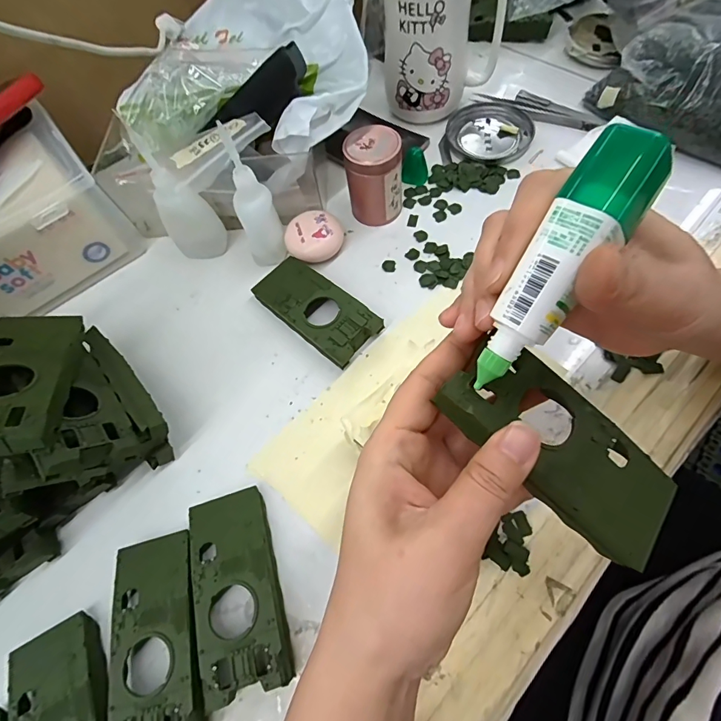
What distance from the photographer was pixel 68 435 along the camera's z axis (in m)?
0.222

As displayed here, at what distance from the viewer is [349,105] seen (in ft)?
1.032

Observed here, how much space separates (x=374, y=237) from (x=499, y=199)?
116 millimetres

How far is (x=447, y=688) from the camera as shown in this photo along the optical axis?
0.720 ft

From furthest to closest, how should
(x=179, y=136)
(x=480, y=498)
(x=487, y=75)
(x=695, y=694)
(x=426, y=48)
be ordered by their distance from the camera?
(x=487, y=75), (x=426, y=48), (x=179, y=136), (x=695, y=694), (x=480, y=498)

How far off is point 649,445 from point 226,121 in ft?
1.197

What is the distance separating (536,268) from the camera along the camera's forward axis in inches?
5.73

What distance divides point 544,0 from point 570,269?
424mm

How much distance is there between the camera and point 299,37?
13.13 inches

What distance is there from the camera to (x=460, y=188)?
369mm

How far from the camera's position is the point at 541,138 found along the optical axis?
39.0 cm

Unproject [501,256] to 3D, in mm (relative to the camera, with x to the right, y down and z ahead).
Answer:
(54, -40, 158)

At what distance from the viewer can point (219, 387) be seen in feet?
1.017

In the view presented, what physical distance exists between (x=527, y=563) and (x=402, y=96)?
0.399 m

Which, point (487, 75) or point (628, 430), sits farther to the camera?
point (487, 75)

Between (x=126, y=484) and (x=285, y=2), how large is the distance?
39.8 centimetres

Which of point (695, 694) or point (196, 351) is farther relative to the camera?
point (196, 351)

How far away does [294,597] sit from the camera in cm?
24.5

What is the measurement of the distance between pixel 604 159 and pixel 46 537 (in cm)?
35.7

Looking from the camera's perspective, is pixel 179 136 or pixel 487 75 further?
pixel 487 75

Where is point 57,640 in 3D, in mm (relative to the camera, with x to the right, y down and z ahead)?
(-173, 160, 235)

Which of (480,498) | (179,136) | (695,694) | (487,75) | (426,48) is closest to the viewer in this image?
(480,498)

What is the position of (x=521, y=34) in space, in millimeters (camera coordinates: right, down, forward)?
(176, -354, 448)
